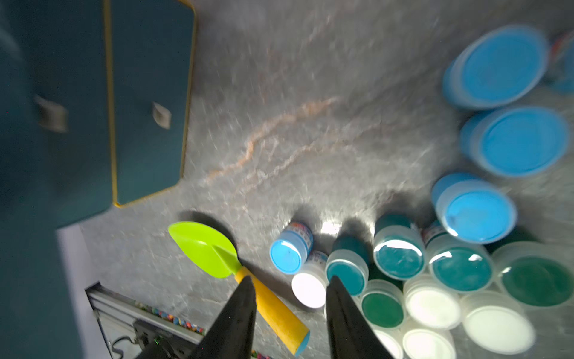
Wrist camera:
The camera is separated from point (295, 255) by 7.0 inches.
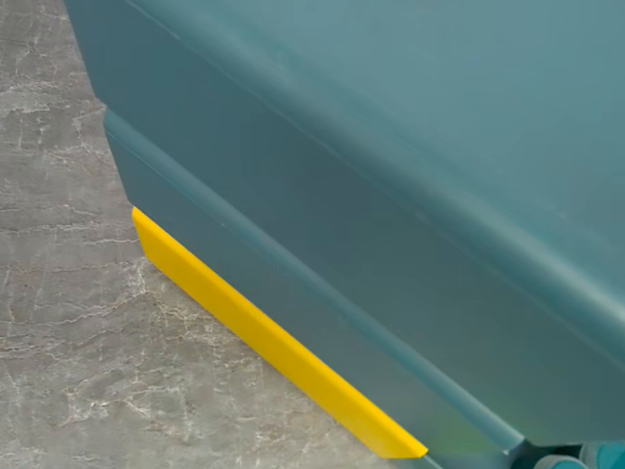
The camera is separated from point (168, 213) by 8.6 inches.
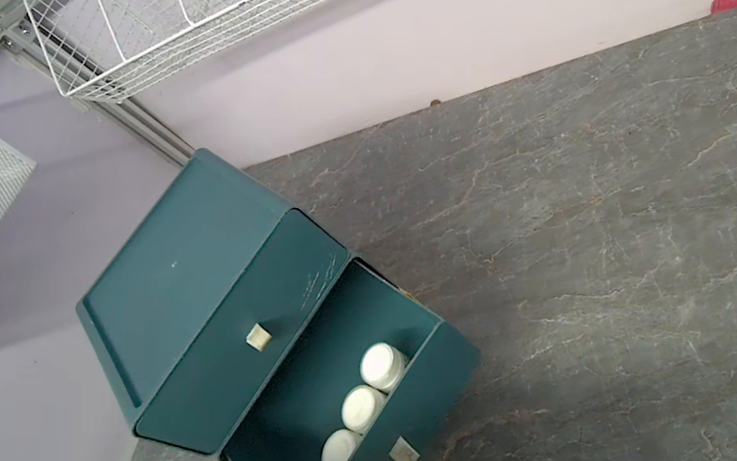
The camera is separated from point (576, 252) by 20.6 inches.
